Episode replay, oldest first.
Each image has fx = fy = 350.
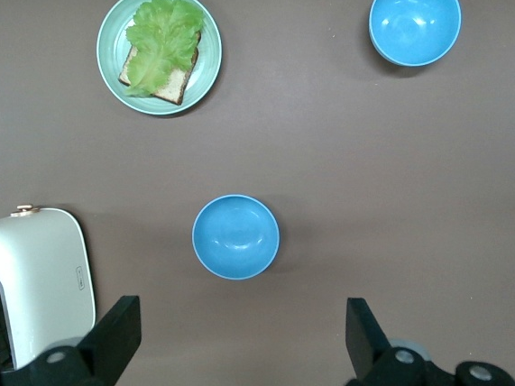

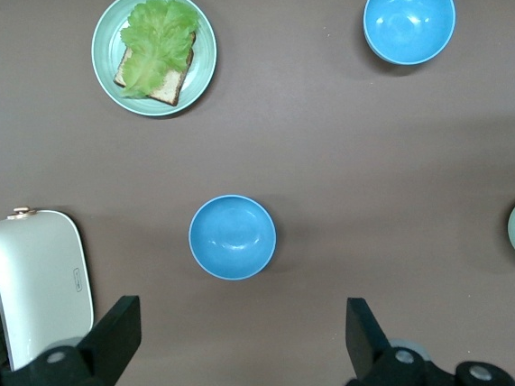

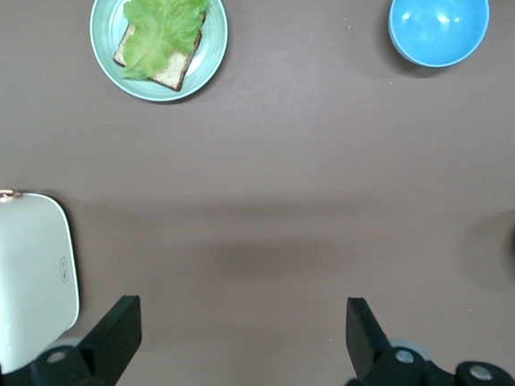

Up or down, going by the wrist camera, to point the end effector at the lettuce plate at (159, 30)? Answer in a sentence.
Move up in the image.
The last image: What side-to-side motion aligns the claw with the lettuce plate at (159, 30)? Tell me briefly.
Approximately 141 millimeters to the left.
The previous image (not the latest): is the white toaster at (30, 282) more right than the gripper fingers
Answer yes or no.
no
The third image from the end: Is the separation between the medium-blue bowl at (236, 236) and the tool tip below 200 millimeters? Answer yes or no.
no
